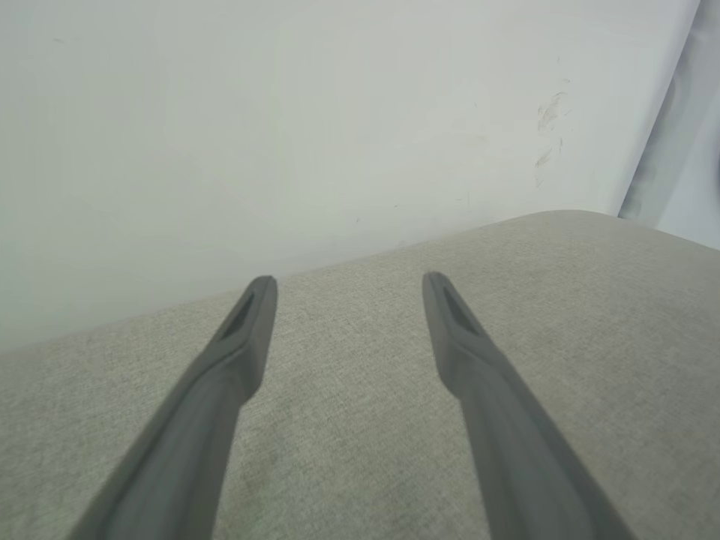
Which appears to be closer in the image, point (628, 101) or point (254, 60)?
point (254, 60)

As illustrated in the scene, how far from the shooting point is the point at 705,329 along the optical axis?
25.3 cm

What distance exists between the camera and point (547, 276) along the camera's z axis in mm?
312

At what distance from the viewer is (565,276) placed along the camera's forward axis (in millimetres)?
314

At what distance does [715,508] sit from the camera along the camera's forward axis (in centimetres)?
14.2

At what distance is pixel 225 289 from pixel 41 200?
19.4 centimetres

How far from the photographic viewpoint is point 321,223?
0.485 metres

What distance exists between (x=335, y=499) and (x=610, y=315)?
230 millimetres

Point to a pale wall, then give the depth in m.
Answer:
(226, 128), 0.373 m

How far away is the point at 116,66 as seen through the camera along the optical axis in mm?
303

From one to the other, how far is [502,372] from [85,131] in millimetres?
382

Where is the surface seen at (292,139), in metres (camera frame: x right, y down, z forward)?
(-0.077, -0.148, 0.415)

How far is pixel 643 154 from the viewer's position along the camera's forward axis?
0.859m

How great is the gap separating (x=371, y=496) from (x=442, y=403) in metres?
0.059

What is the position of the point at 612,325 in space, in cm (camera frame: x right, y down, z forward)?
(17.5, 3.9, 24.9)

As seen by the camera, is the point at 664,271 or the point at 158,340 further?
the point at 664,271

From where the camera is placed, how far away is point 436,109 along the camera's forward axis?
511 mm

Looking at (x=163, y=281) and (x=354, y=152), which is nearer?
(x=163, y=281)
